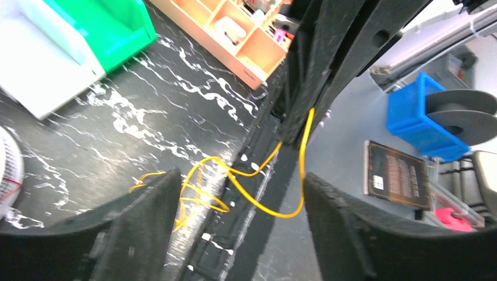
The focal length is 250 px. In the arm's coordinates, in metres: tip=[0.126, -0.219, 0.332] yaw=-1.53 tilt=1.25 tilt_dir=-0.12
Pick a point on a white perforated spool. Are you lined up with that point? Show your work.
White perforated spool: pixel (14, 165)
Spot straight below the gripper: (160, 210)
Offset right in the image ≈ -0.205 m
Offset up in the image ≈ 0.054 m
Image right, in the arm's axes = (cos(yaw), sin(yaw)) = (cos(-1.53), sin(-1.53)) = (0.041, -0.999)
Image up, in the arm's axes = (-sin(yaw), cos(yaw)) = (0.999, 0.041)
Move = offset right × image right + offset up × image up = -0.205 × (0.041, -0.999) + 0.054 × (0.999, 0.041) = (0.046, 0.207) m
Goal = tip + move = (0.126, -0.219) + (0.046, 0.207) = (0.172, -0.012) m
Distance to move = √(0.046² + 0.207²) = 0.212 m
Lined up (within 0.02 m)? 0.212 ≥ 0.02, so no
